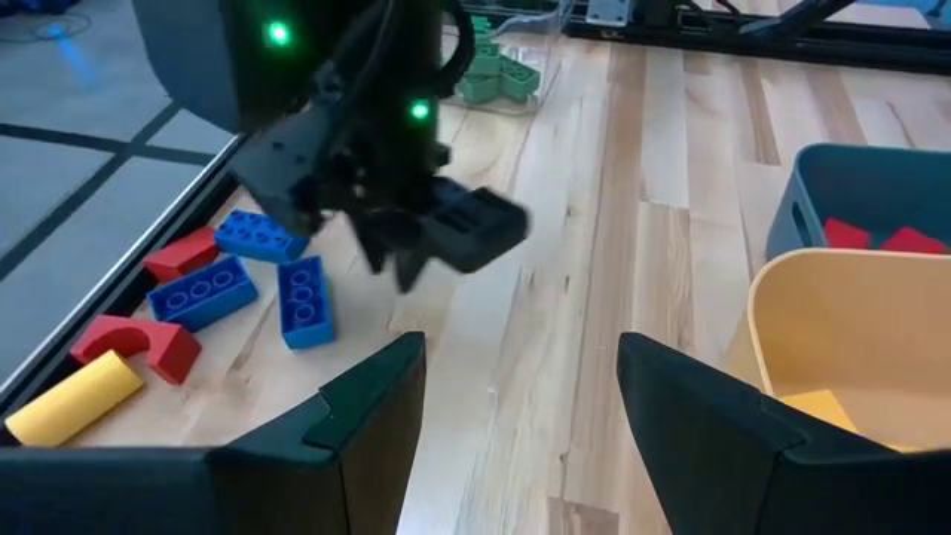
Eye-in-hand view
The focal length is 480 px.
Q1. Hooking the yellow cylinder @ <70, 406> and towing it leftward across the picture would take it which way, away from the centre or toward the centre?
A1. away from the centre

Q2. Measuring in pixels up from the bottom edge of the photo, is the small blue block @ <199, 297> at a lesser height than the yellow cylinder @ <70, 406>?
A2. no

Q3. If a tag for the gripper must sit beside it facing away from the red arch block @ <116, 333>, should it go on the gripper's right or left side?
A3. right

